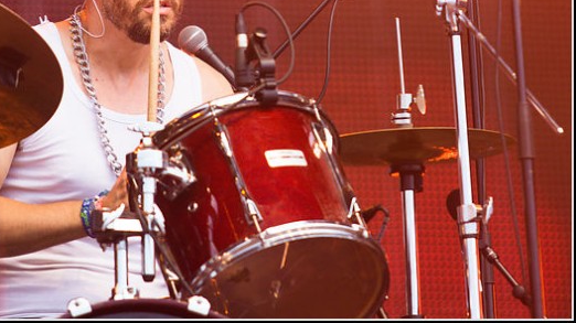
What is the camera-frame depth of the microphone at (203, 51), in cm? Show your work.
Edge pixels: (178, 34), (234, 75)
Actual span parallel to the image plane ≈ 11.2 cm
Apparent span = sqrt((234 - 178)^2 + (75 - 34)^2) = 69 px
Focal length ≈ 6090 px
Depth = focal length * actual span / apparent span = 6090 * 11.2 / 69 = 988.5 cm
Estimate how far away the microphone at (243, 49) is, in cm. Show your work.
Edge pixels: (238, 12), (244, 90)
Actual span parallel to the image plane ≈ 12.4 cm
Apparent span = sqrt((244 - 238)^2 + (90 - 12)^2) = 78 px
Depth = focal length * actual span / apparent span = 6090 * 12.4 / 78 = 968.2 cm
